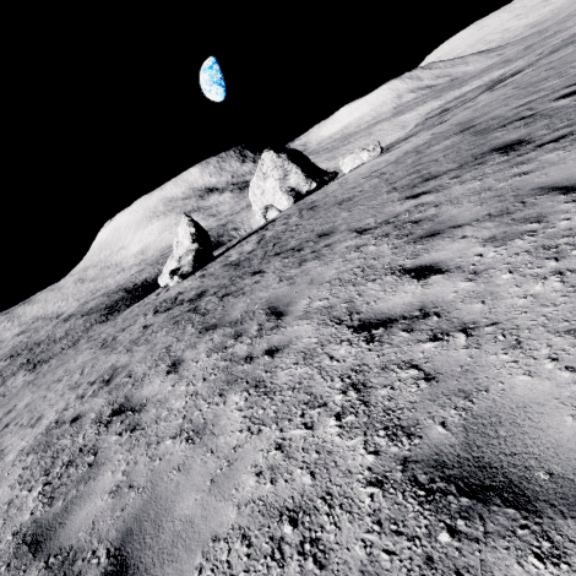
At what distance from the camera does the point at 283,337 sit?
503cm

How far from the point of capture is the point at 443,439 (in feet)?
7.65

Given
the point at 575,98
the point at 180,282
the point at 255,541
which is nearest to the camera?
the point at 255,541

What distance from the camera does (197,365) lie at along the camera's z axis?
5783mm

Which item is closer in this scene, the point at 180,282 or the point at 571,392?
the point at 571,392

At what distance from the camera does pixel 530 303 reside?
309 cm

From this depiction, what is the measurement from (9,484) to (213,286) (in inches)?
285

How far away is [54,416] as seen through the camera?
7575mm

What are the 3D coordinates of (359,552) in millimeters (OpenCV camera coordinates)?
(376, 1396, 1947)

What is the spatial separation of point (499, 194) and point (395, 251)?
1636 mm

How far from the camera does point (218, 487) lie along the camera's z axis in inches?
119

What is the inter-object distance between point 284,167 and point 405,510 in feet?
120

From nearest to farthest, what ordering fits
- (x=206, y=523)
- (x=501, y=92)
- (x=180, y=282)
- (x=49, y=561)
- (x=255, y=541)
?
(x=255, y=541)
(x=206, y=523)
(x=49, y=561)
(x=501, y=92)
(x=180, y=282)

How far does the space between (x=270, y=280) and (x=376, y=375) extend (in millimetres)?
5303

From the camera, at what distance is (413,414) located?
104 inches

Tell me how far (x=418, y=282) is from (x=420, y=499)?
277cm

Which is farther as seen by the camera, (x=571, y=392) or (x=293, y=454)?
(x=293, y=454)

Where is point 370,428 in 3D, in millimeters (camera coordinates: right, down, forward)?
(591, 1016, 2735)

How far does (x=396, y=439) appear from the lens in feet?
8.27

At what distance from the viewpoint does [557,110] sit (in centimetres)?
864

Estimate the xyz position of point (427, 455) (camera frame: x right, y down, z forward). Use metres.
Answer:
(0.84, 1.02, 2.28)

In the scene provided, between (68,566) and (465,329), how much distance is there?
12.6ft

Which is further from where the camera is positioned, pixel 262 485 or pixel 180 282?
pixel 180 282
